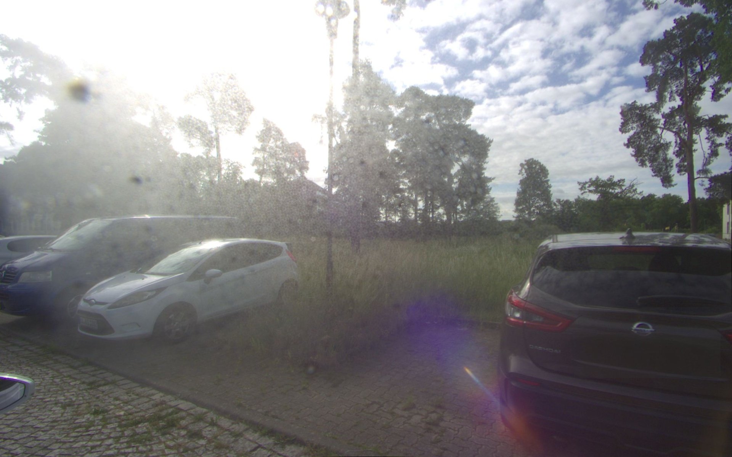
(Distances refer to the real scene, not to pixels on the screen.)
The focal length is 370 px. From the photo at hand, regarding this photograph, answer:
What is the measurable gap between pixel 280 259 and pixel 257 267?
0.69 m

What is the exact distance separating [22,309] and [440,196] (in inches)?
2257

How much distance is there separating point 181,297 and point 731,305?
5970 mm

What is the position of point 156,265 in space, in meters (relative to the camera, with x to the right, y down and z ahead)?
(-3.75, 0.51, 6.68)

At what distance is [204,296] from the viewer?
19.6ft

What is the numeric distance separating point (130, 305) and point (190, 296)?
0.79m

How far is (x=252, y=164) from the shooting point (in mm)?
68565

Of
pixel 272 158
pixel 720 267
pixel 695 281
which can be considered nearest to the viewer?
pixel 720 267

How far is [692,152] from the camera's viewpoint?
3438 cm

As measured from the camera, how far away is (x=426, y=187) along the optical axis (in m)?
55.4

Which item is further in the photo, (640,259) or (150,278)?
(150,278)

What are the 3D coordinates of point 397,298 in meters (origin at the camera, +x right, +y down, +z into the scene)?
(0.56, 1.10, 6.81)

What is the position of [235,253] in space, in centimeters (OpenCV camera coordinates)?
(-247, 32, 706)

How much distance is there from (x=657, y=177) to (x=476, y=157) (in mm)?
18199

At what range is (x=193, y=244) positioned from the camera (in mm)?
6861

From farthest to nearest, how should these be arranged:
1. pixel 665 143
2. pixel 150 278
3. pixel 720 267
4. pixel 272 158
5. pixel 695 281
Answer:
1. pixel 272 158
2. pixel 665 143
3. pixel 150 278
4. pixel 695 281
5. pixel 720 267

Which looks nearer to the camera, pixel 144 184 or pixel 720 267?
pixel 720 267

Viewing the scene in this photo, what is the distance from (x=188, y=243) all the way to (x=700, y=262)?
7076 mm

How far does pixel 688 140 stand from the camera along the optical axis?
3469cm

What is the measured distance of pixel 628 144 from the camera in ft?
127

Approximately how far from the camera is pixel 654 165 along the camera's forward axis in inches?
1482

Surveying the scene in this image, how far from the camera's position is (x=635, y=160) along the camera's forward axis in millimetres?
38459
